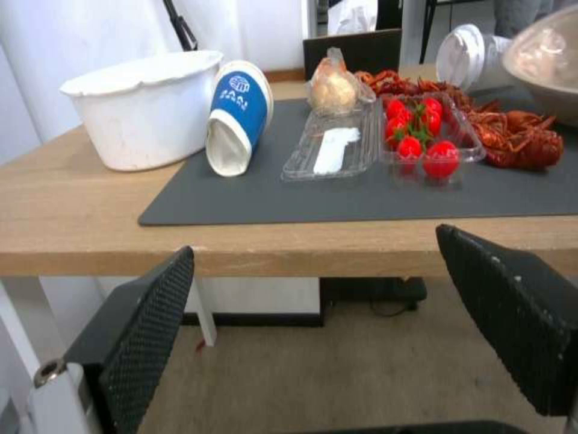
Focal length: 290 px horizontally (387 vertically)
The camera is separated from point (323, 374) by 100.9 cm.
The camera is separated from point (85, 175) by 45.4 cm.
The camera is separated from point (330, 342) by 109.5 cm.
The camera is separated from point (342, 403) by 93.7 cm.
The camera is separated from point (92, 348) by 7.1 cm.
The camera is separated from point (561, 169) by 29.6 cm.
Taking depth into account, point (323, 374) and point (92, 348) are 102.3 cm apart.
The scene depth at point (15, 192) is 44.0 cm.
